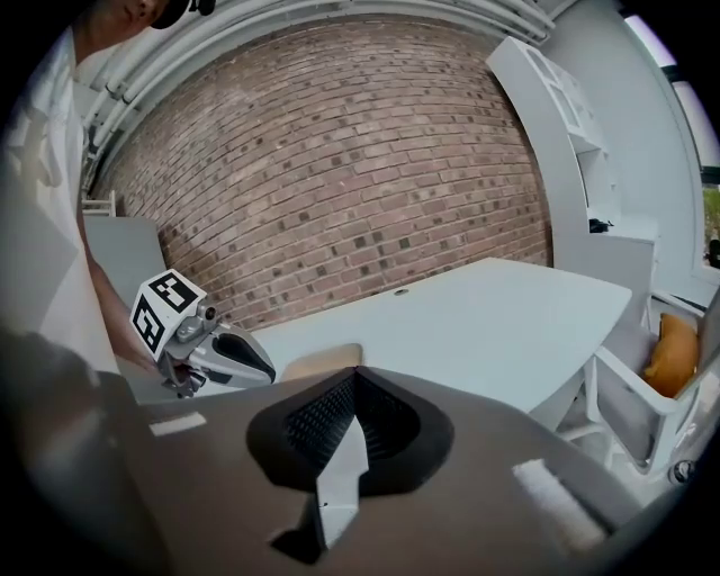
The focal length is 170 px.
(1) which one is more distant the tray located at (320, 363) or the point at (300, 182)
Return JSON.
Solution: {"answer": "point at (300, 182)"}
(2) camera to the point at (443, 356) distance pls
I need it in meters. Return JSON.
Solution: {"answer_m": 0.279}
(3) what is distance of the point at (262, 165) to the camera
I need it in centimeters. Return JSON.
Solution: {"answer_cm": 57.6}
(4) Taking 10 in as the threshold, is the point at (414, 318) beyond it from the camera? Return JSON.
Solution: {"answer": true}
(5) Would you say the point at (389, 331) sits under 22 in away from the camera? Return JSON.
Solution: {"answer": true}
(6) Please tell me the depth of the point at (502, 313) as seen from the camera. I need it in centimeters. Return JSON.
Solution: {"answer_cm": 31.2}
